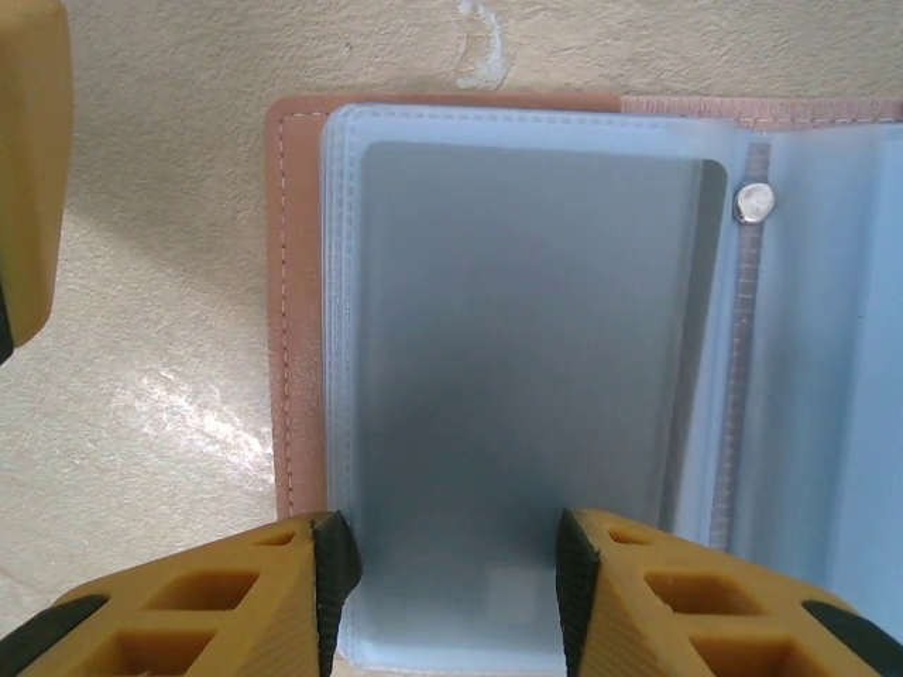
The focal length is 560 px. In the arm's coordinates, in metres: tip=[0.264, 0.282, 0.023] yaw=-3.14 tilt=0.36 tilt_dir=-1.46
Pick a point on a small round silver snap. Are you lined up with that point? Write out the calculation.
Small round silver snap: at (752, 202)
Where the gripper would land: (452, 529)
Offset right in the picture ≈ 0.051 m
Offset up in the picture ≈ 0.056 m
Picture right, in the arm's axes = (cos(yaw), sin(yaw)) = (cos(-3.14), sin(-3.14)) = (-1.000, -0.002)
Picture up, in the arm's axes = (-sin(yaw), cos(yaw)) = (0.002, -1.000)
Move = offset right * picture right + offset up * picture up = 0.051 * (-1.000, -0.002) + 0.056 * (0.002, -1.000) = (-0.051, -0.056) m
New position = tip + move = (0.264, 0.282) + (-0.051, -0.056) = (0.213, 0.226) m
Length of the move = sqrt((-0.051)^2 + (-0.056)^2) = 0.076 m
Lined up (within 0.02 m)? 0.076 >= 0.02, so no
